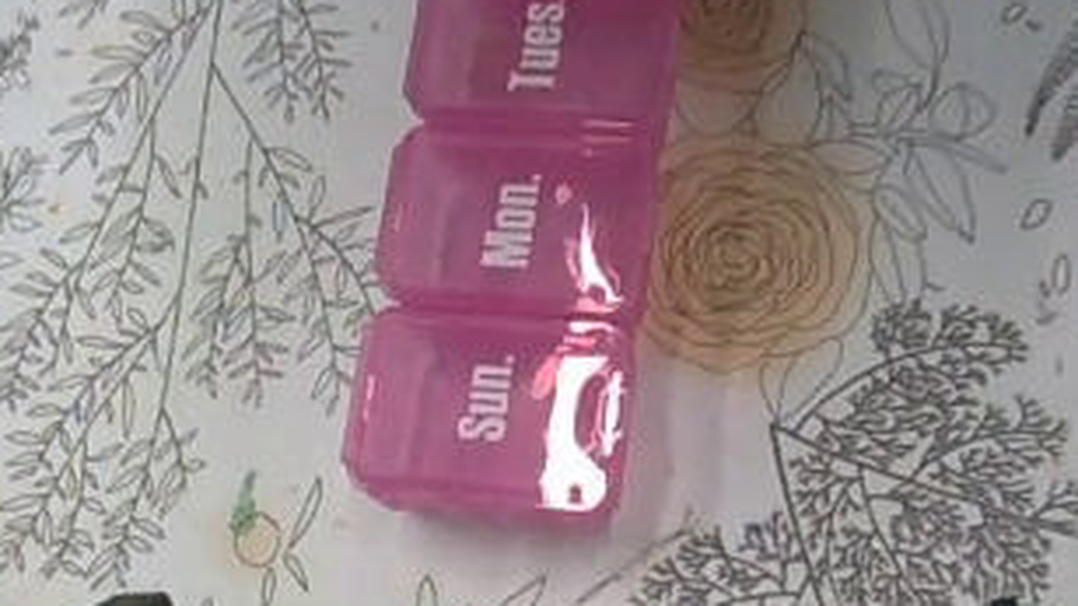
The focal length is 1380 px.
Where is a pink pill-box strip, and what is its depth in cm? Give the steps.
Location: (491, 411)
Edges: (415, 43), (675, 77)
Span in the image = √((675 - 415)² + (77 - 43)²) = 262 px
Real span ≈ 3.9 cm
Depth = focal length × real span / span in the image = 1380 × 3.9 / 262 = 20.5 cm
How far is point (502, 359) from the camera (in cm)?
19.4
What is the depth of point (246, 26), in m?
0.24
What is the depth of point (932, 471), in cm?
20.4
